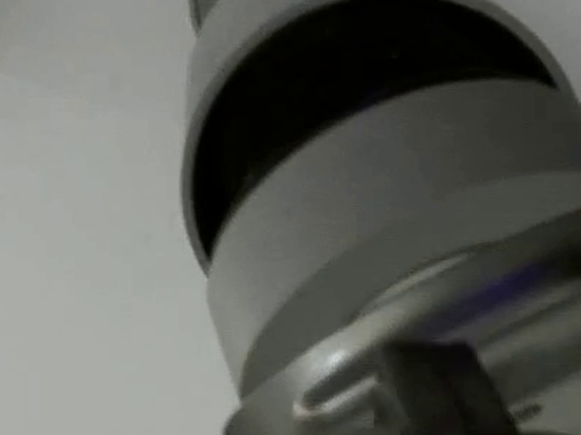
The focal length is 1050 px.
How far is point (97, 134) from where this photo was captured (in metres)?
0.570

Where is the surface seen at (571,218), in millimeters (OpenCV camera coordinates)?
(50, 0, 191)

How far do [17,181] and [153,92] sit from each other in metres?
0.091

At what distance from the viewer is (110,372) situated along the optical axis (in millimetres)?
631

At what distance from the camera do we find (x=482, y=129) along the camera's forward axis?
21.8 cm

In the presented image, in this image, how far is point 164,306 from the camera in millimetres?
615

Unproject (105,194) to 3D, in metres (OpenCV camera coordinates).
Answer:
(-0.103, -0.012, 0.584)

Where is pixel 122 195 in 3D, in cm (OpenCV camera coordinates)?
(-9.3, -1.2, 58.6)

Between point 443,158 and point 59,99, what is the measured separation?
384 millimetres

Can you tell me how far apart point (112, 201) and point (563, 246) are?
16.72 inches

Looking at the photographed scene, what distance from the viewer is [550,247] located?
0.187 m

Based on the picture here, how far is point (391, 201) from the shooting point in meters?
0.206

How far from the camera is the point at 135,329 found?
620mm

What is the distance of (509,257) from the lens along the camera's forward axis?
18.6 centimetres

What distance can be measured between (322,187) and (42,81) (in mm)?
369

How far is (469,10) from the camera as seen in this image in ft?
0.885
